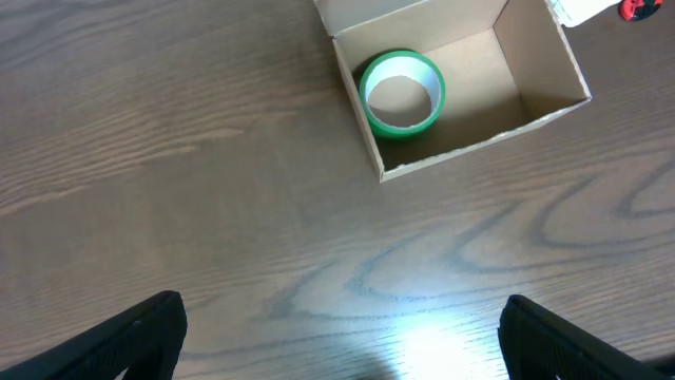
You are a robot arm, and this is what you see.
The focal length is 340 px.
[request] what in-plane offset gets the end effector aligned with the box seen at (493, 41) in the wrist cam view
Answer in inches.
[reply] Right 7.1 inches; up 2.1 inches.
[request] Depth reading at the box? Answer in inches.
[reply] 15.8 inches.
